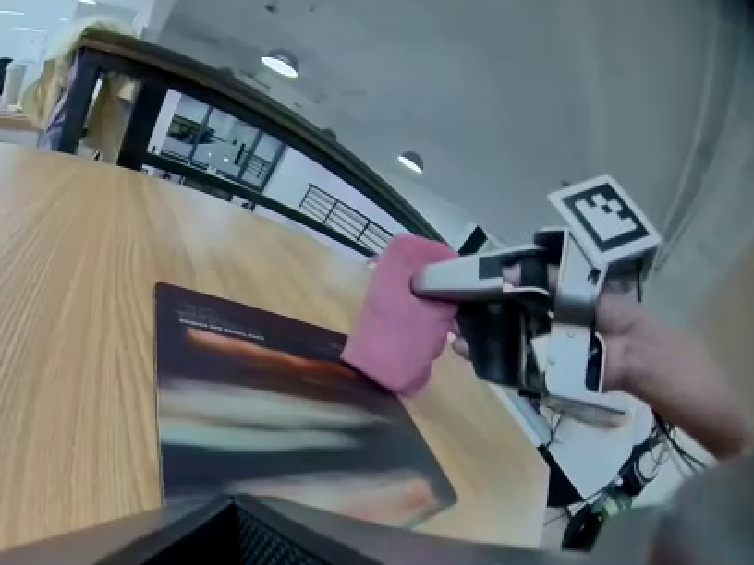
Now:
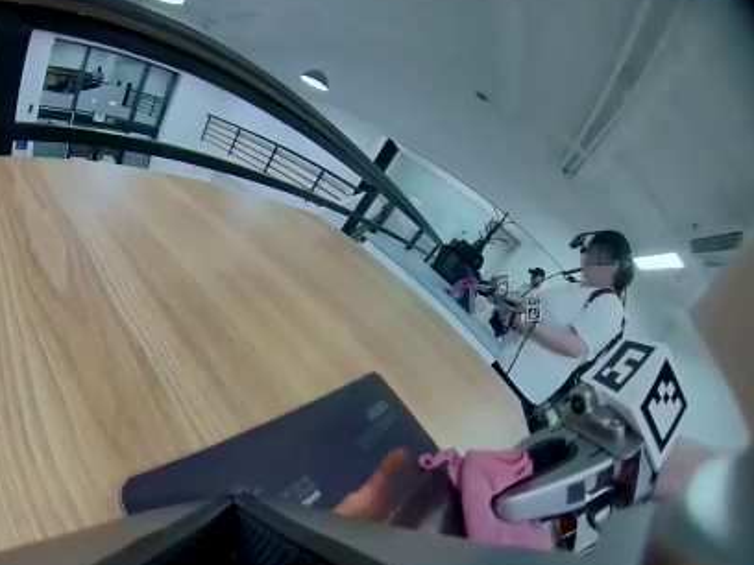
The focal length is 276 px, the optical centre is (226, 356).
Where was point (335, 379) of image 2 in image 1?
[311, 319]
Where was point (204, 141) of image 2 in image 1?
[303, 205]
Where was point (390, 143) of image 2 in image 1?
[479, 230]
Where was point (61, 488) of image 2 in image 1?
[133, 270]
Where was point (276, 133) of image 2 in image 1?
[368, 211]
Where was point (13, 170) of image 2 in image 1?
[143, 180]
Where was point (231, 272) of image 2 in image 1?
[264, 258]
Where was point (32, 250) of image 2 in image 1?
[148, 212]
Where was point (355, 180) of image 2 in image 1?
hidden
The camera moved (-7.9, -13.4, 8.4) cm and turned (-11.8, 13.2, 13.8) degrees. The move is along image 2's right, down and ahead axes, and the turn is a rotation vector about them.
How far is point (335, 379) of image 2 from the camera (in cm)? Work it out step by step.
Match in image 1: (311, 319)
Lens distortion: small
Without the rotation = (311, 319) rotated by (11.8, -13.2, -13.8) degrees = (230, 249)
Disparity in y = 249 - 379 = -130 px
Pixels from centre = 249 - 356 = -107 px
Depth = (focal length · move down - pixels from centre · move ahead) / disparity = (276 · (-13.4) - (-107) · 8.4) / (-130) = (-3698.4 - (-898.8)) / (-130) = -2799.6 / (-130) = 21.5 cm
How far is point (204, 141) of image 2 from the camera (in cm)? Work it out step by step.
Match in image 1: (303, 205)
Lens distortion: too large to triangulate
Depth by eye ≈ 561.3 cm
